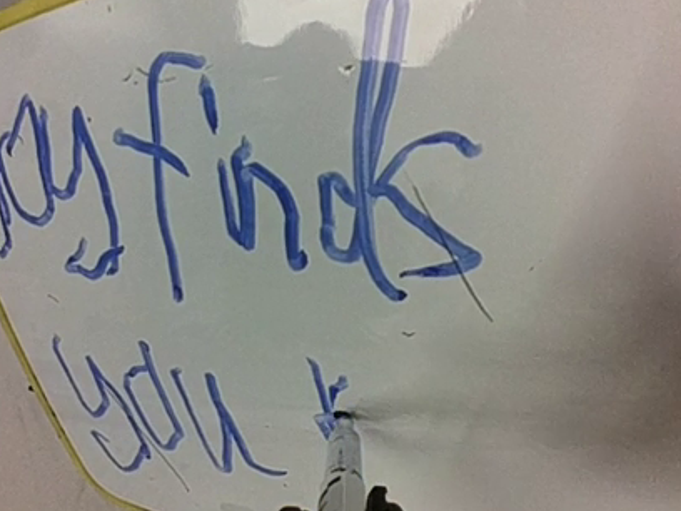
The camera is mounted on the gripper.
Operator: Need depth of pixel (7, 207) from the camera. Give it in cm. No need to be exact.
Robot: 17 cm
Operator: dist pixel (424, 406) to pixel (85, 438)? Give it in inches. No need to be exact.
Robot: 6 in
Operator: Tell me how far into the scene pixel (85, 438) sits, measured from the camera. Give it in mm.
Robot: 225 mm
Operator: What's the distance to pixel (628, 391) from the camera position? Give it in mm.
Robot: 118 mm
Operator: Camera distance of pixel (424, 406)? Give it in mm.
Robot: 142 mm
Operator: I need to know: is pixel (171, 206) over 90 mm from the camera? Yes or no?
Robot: yes
